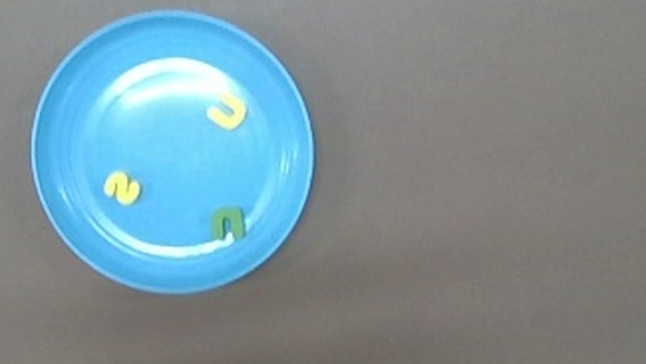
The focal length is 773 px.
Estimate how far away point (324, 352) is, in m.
0.589
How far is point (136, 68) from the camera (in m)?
0.547
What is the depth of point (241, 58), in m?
0.542
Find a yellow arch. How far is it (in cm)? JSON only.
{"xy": [225, 108], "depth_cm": 55.2}
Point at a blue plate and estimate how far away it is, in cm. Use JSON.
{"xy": [165, 251], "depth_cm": 56.5}
